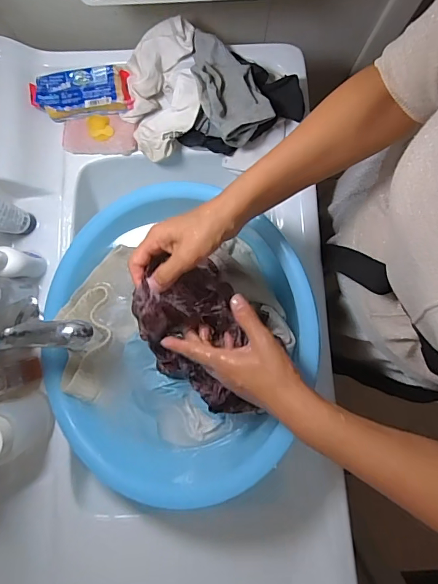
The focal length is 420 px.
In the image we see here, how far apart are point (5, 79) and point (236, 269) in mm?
441

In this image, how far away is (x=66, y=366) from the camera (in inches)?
23.45

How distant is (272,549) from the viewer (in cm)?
62.2

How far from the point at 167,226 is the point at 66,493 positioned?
40.1cm

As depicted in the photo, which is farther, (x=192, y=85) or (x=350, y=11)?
(x=350, y=11)

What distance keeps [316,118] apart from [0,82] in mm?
481

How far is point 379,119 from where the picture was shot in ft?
1.215

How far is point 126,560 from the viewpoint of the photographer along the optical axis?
0.626m

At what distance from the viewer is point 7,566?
0.591 meters

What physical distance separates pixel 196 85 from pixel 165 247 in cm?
27.6

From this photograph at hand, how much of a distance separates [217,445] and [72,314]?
259mm

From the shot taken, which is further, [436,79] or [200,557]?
[200,557]

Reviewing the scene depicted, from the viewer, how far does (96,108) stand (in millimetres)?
580

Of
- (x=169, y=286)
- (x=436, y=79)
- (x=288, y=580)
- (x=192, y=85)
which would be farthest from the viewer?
(x=288, y=580)

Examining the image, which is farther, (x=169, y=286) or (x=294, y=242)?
(x=294, y=242)

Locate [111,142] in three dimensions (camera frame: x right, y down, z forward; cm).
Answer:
(-16.5, -23.8, 60.6)

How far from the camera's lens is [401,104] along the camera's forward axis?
1.174ft

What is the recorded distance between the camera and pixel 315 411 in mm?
405

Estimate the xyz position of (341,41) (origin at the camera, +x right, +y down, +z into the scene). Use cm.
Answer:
(23.0, -47.6, 69.1)

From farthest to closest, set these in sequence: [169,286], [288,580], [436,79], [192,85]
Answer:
[288,580]
[192,85]
[169,286]
[436,79]

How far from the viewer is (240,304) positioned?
0.452 m

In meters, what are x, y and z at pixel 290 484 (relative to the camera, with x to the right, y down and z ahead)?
(0.096, 0.236, 0.618)

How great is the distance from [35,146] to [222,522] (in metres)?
0.596
